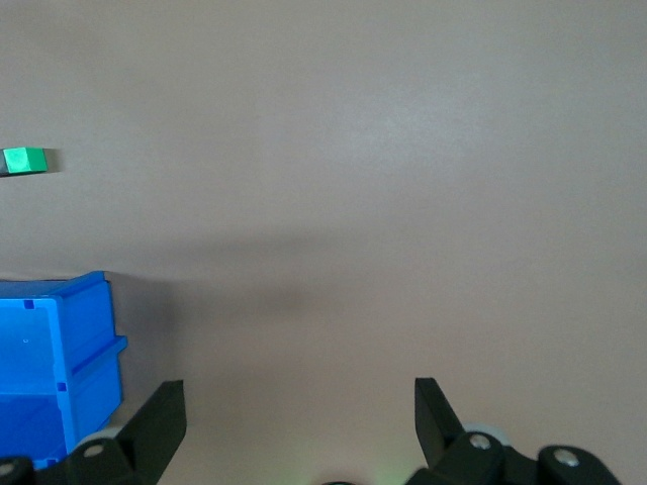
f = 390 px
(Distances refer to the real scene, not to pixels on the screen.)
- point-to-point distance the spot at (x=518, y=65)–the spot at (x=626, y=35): 14.6 cm.
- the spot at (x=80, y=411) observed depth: 55.7 cm.
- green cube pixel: (x=21, y=160)
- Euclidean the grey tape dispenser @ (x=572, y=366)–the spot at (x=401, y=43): Grey tape dispenser not visible.
